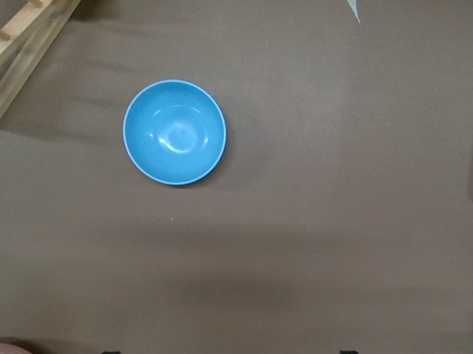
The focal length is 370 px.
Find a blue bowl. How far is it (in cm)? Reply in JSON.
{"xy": [174, 131], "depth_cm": 51.8}
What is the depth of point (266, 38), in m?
0.510
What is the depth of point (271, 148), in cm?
53.5
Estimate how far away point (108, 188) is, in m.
0.542
